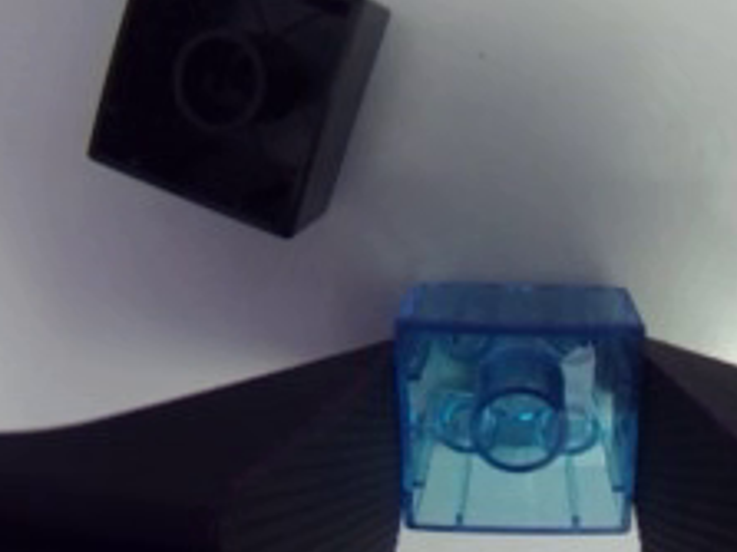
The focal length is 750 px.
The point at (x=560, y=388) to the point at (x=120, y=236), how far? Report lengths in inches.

3.1

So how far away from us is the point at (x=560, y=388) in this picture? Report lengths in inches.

3.6

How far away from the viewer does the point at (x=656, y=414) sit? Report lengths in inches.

3.2

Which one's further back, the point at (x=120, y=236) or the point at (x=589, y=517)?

point at (x=120, y=236)

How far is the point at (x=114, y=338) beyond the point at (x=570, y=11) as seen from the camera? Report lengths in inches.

1.2

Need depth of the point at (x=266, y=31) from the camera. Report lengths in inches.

3.7

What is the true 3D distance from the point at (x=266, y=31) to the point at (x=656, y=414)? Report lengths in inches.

2.7

